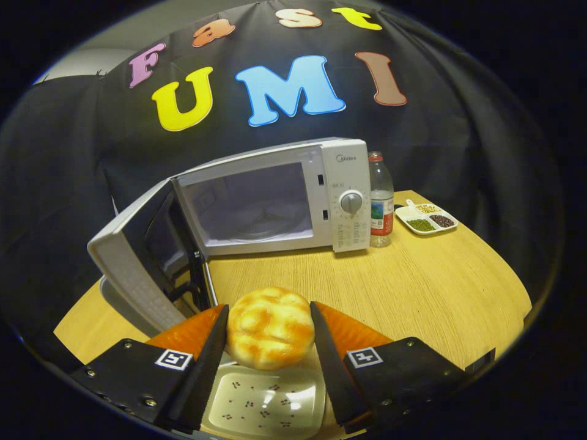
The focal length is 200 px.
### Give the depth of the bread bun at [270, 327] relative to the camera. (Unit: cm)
10.3 centimetres

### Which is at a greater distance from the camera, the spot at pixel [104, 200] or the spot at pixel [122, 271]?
The spot at pixel [104, 200]

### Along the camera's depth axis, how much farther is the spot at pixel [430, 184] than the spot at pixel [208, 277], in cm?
25.3 centimetres

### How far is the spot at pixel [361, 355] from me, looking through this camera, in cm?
6.2 centimetres

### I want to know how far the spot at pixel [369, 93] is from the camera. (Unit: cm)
52.3 centimetres

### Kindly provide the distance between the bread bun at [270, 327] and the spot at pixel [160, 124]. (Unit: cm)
92.9 centimetres

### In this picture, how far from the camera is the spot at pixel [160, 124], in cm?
62.2 centimetres

